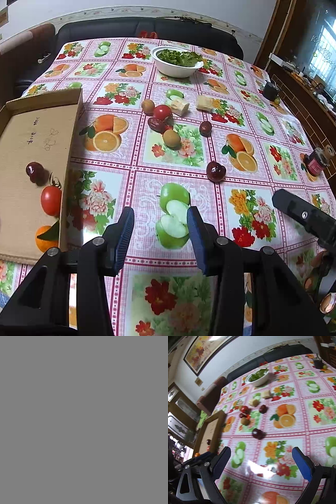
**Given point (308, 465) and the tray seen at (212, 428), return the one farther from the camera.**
The tray seen at (212, 428).

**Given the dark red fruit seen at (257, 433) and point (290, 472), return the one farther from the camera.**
The dark red fruit seen at (257, 433).

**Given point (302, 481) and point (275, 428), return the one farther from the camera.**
Point (275, 428).

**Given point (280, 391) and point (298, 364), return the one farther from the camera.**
Point (298, 364).

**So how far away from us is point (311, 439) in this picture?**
13.0cm.

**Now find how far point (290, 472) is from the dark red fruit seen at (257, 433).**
12.3cm.

